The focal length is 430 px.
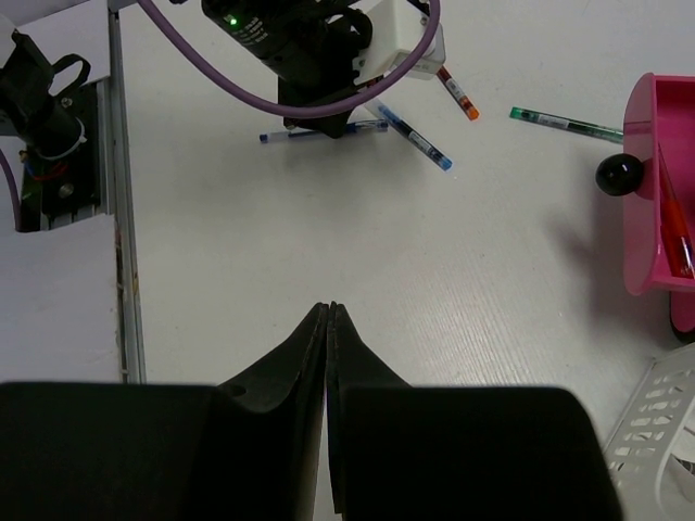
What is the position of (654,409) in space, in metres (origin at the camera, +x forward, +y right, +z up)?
(0.288, 0.210, -0.098)

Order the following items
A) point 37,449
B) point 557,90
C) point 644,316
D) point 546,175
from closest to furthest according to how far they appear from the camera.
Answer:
point 37,449 < point 644,316 < point 546,175 < point 557,90

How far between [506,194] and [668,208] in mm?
142

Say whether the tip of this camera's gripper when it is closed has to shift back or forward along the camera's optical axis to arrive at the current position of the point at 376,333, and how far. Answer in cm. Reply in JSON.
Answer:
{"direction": "forward", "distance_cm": 23.8}

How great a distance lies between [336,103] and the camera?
1.113ft

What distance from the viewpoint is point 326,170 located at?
0.468m

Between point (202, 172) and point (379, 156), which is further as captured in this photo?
point (202, 172)

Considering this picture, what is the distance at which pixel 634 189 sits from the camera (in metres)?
0.302

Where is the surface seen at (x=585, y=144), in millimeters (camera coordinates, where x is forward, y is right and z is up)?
(427, 241, 124)

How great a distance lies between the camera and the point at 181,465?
1.20 inches

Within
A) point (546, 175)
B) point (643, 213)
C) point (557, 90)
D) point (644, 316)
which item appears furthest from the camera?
point (557, 90)

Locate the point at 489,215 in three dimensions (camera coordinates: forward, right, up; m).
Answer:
(0.415, 0.138, 0.050)

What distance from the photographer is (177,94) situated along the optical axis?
0.556m

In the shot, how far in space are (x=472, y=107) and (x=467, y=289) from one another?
207 millimetres

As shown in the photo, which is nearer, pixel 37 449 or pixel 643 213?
pixel 37 449

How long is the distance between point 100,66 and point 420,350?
593 millimetres

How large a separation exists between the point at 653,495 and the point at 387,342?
0.691 feet

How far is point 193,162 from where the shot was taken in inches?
19.91

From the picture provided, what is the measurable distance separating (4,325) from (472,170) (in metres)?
0.527

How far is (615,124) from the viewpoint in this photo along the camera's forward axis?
1.412 ft

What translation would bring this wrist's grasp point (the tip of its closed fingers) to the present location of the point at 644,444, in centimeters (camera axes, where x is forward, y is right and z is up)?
(11.9, 19.6, -9.7)

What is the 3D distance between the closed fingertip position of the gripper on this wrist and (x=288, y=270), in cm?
28.4

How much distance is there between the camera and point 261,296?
0.422 metres

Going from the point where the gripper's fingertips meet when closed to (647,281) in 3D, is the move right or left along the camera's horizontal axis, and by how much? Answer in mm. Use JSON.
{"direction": "right", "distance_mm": 197}

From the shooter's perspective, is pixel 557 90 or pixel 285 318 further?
pixel 557 90

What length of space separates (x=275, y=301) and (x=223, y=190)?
15.3 cm

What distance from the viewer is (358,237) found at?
0.429 m
